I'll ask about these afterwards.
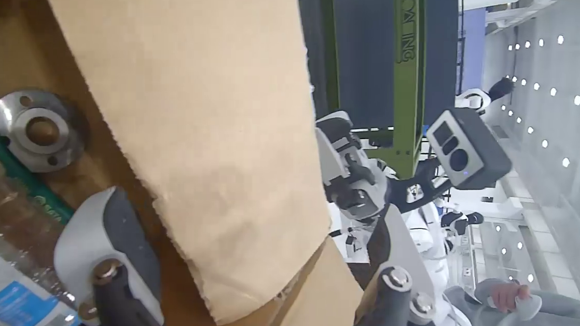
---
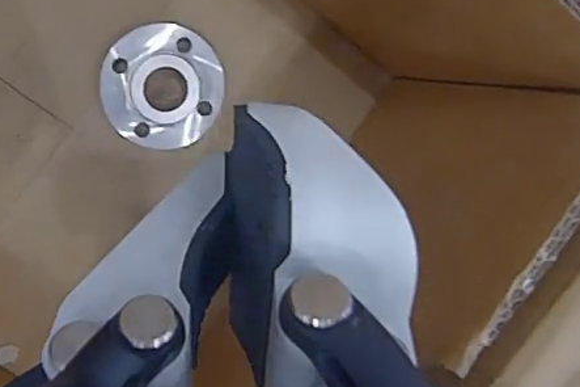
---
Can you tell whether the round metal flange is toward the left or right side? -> left
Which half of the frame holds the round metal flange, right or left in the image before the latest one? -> left
